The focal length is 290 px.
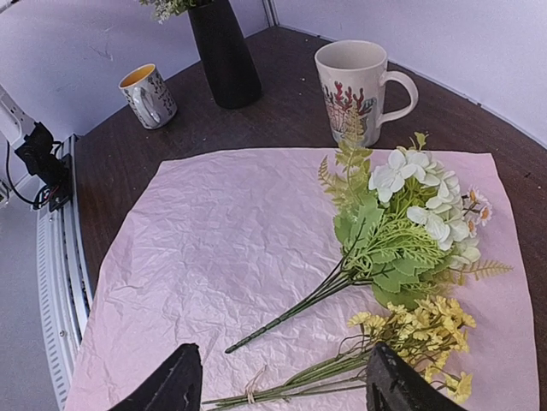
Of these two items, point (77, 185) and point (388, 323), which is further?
point (77, 185)

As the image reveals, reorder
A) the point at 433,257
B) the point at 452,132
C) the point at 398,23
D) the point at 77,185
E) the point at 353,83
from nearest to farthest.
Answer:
the point at 433,257 → the point at 353,83 → the point at 452,132 → the point at 398,23 → the point at 77,185

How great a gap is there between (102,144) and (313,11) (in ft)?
2.107

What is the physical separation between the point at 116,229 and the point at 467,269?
0.498 meters

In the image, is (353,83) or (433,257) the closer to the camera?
(433,257)

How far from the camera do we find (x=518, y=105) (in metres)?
0.364

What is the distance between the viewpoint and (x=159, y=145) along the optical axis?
1.745 ft

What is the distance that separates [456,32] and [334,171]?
355 millimetres

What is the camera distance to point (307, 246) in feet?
1.106

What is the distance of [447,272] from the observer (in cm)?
26.4

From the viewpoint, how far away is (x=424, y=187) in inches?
9.33

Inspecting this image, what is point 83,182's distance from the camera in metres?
0.533

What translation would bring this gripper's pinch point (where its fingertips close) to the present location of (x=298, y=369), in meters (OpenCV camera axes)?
(0.019, 0.110, 0.164)

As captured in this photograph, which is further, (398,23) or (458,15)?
(398,23)

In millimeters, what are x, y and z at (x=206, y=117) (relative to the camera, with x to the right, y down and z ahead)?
(-142, -171, 550)

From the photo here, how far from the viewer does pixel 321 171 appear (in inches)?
14.67

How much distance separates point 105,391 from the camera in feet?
0.862

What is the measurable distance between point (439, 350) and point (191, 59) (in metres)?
0.887

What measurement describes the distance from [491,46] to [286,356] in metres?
0.551

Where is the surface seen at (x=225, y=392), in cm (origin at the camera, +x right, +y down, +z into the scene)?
(-5.4, 19.5, 25.3)

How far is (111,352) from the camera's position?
0.295 m

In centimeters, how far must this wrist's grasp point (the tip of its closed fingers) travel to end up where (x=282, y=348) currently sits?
20.3

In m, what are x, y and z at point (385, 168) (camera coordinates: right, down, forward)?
(0.095, -0.031, 0.243)

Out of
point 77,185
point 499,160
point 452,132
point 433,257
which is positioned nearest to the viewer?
point 433,257

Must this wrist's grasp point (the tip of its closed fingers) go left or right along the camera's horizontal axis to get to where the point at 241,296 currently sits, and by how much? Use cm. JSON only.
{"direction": "left", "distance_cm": 4.3}

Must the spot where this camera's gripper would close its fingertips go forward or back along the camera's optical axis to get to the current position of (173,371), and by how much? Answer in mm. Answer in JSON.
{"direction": "back", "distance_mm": 21}

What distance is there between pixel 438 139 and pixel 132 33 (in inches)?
30.71
